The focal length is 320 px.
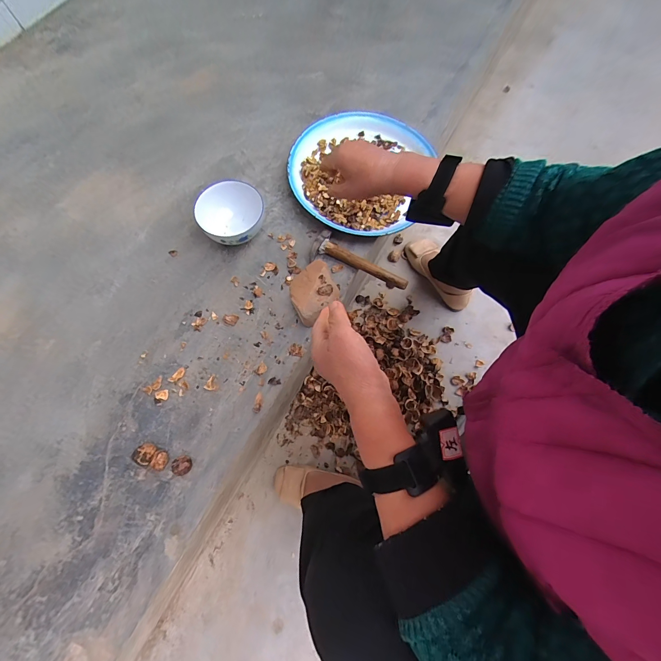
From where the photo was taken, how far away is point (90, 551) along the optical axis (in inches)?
20.77

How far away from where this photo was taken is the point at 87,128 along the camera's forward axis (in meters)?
0.84

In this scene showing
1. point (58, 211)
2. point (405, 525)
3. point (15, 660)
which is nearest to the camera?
point (405, 525)

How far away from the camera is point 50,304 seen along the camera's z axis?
2.205 feet

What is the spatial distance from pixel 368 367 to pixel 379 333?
0.57 m

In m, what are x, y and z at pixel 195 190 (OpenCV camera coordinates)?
(-0.325, -0.337, 0.776)

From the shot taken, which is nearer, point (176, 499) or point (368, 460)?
point (368, 460)

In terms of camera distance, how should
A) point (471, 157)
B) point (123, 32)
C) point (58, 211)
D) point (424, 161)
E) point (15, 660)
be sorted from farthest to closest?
point (471, 157)
point (123, 32)
point (58, 211)
point (15, 660)
point (424, 161)

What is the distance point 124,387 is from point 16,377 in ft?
0.69

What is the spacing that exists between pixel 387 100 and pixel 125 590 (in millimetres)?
1265

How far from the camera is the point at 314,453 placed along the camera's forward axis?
764mm

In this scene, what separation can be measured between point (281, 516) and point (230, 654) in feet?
0.83

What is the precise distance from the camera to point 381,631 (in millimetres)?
303

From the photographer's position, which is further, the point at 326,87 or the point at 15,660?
the point at 326,87

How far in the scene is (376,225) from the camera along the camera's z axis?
29.03 inches

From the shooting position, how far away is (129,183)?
78.0 centimetres

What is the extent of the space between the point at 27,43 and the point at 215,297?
1034 millimetres

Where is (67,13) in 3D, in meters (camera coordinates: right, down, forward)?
(-0.797, -0.961, 0.979)

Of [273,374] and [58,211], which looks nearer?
[273,374]

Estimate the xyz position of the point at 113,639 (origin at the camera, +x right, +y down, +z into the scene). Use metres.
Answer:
(-0.333, 0.474, 0.495)

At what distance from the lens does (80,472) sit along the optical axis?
565 millimetres

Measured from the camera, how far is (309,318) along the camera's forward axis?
0.62 m

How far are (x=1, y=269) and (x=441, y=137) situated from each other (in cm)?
123.1
